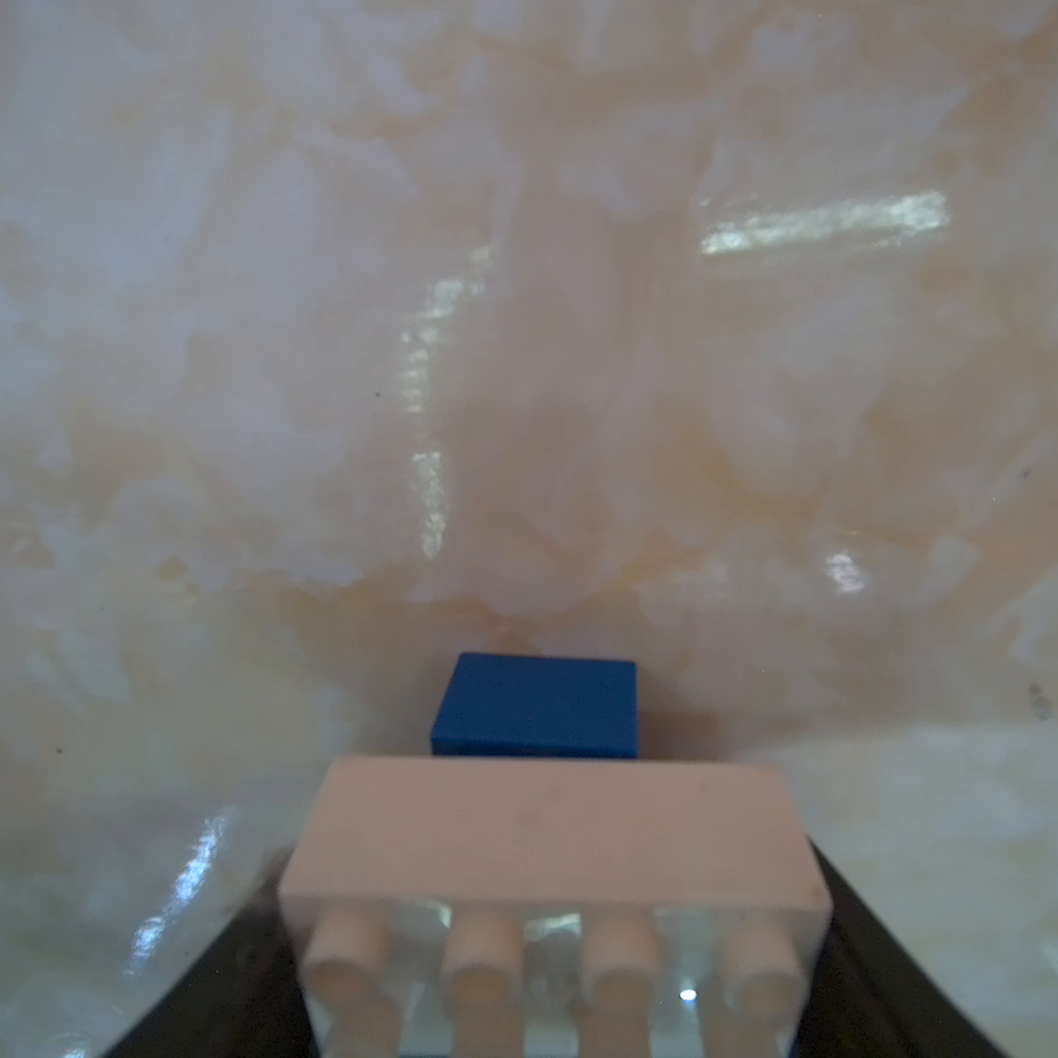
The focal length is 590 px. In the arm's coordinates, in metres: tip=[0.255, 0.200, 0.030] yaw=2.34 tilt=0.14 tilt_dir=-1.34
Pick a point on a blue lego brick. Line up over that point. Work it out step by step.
Blue lego brick: pixel (520, 707)
Going straight down, the gripper lands at: (555, 756)
Error right in the image ≈ -0.005 m
Error up in the image ≈ 0.021 m
Image right, in the arm's axes = (cos(yaw), sin(yaw)) = (cos(2.34), sin(2.34)) = (-0.696, 0.718)
Image up, in the arm's axes = (-sin(yaw), cos(yaw)) = (-0.718, -0.696)
Move = error right * image right + error up * image up = -0.005 * (-0.696, 0.718) + 0.021 * (-0.718, -0.696) = (-0.012, -0.018) m
Target = tip + move = (0.255, 0.200) + (-0.012, -0.018) = (0.243, 0.182) m
Length of the move = sqrt((-0.012)^2 + (-0.018)^2) = 0.022 m
Lined up before moving (within 0.02 m)? 0.022 >= 0.02, so no
